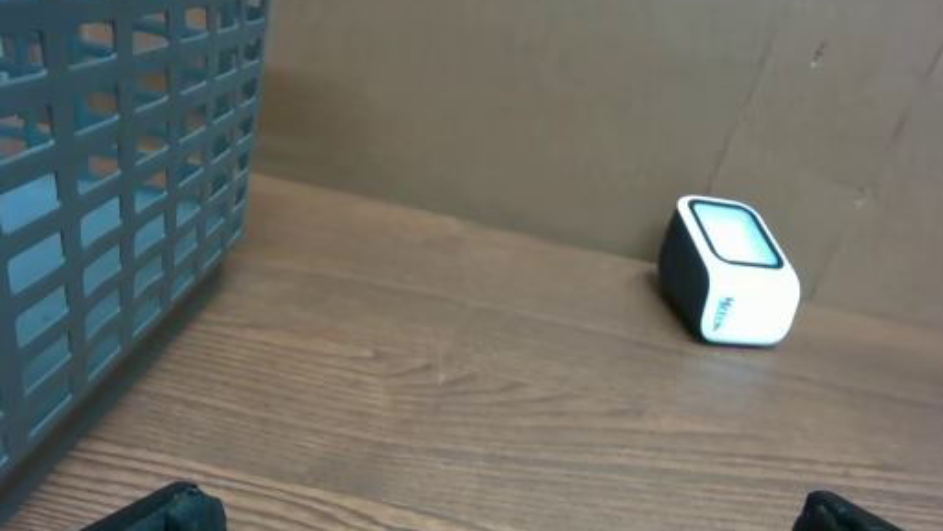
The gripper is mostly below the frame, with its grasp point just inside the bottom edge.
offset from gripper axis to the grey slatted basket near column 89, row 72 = 14.3 cm to the left, 5.5 cm up
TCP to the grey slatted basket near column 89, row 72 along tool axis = 14.9 cm
